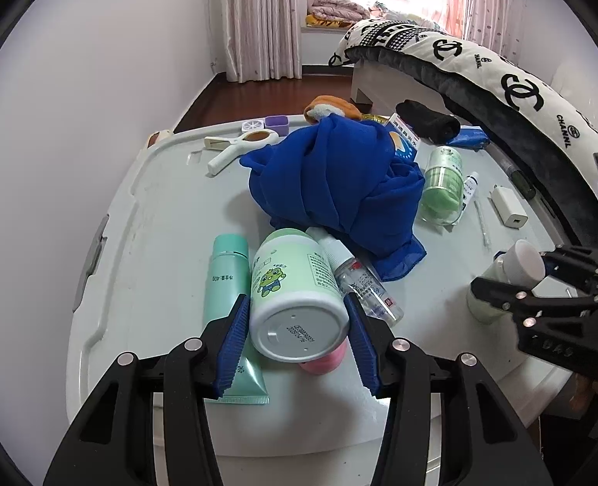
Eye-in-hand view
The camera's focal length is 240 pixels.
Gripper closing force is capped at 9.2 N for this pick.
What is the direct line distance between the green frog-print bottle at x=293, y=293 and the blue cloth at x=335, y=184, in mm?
74 mm.
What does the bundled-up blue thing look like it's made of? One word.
Fabric
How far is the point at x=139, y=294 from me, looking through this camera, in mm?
164 mm.
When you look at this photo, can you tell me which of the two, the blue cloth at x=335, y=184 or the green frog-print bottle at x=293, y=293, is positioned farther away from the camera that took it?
The blue cloth.
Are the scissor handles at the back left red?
No, they're white.
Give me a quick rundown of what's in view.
A black gripper is at a white bottle with a cartoon print on a cluttered pale table, with a bundled cloth, a tube, scissors and other small items around it and a bed behind.
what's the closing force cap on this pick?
9.2 N
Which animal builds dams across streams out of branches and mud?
The beaver
